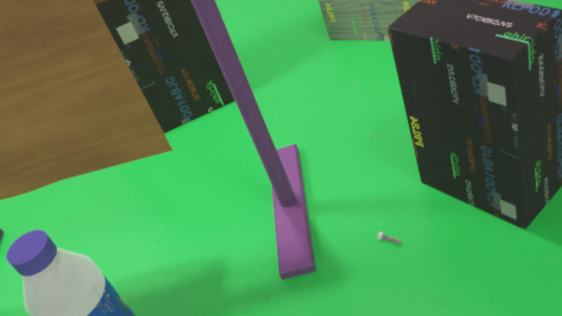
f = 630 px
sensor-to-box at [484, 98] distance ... 0.433 m
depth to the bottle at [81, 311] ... 0.447 m
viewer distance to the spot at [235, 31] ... 0.879 m
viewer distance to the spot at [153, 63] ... 0.691 m
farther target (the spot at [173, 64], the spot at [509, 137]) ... the spot at [173, 64]
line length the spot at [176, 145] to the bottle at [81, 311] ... 0.301 m
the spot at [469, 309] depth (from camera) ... 0.462 m
